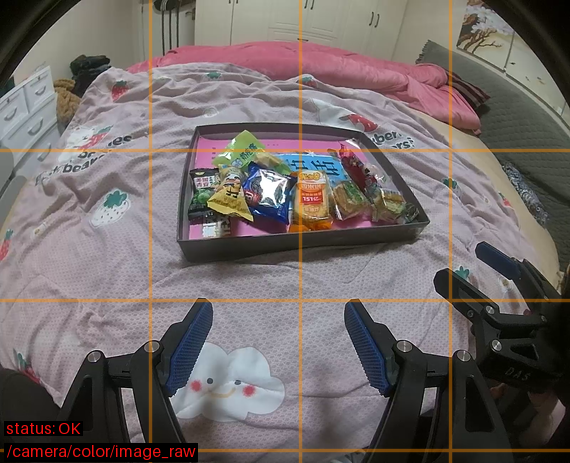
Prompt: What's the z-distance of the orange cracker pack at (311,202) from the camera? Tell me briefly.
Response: Roughly 23.4 cm from the viewpoint.

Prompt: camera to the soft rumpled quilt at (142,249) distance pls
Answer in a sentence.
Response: That's 19.4 cm.

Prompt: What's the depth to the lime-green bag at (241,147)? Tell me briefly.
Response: Looks like 27.3 cm.

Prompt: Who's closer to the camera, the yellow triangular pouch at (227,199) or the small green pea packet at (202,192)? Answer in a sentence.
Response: The yellow triangular pouch is nearer.

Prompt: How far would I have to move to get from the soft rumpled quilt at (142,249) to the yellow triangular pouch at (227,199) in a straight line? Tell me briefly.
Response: Looks like 10.9 cm.

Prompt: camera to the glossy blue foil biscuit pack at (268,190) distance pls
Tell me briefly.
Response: Close to 23.4 cm.

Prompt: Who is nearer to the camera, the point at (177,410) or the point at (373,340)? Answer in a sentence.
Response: It's the point at (373,340).

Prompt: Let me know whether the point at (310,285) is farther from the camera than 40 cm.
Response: no

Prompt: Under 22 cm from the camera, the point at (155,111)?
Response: no

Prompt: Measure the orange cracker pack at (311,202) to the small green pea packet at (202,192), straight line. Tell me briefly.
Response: Roughly 11.9 cm.

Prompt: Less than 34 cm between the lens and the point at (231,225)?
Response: yes

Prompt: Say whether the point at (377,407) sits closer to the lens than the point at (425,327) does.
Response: yes

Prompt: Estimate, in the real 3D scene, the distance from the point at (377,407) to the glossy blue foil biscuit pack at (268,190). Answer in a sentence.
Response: That's roughly 24.8 cm.

